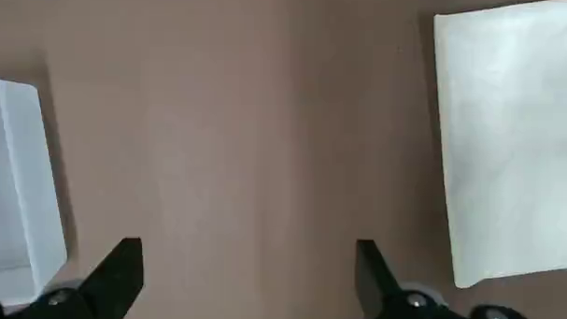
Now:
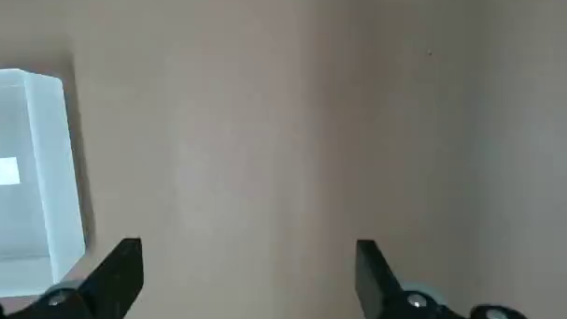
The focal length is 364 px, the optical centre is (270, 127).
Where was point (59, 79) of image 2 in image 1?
[34, 87]
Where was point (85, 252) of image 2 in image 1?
[67, 260]
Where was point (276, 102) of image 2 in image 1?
[253, 103]
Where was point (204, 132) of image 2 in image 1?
[183, 135]
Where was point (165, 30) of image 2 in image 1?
[141, 35]
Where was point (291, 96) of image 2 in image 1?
[268, 97]
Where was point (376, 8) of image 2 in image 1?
[347, 9]
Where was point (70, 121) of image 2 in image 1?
[47, 128]
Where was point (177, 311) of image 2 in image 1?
[163, 315]
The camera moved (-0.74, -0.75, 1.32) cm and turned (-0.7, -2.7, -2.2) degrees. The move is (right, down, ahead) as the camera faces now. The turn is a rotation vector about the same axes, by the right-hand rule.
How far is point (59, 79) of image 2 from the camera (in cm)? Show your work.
In image 1: (34, 87)
Lens distortion: small
Corrected for the turn = (34, 87) rotated by (0.7, 2.7, 2.2) degrees = (59, 75)
Shift in y = 75 - 79 = -4 px, too small to triangulate
Estimated depth ≈ 58.3 cm
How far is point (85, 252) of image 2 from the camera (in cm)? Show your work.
In image 1: (67, 260)
Lens distortion: small
Corrected for the turn = (67, 260) rotated by (0.7, 2.7, 2.2) degrees = (85, 244)
Shift in y = 244 - 252 = -8 px, too small to triangulate
Estimated depth ≈ 62.2 cm
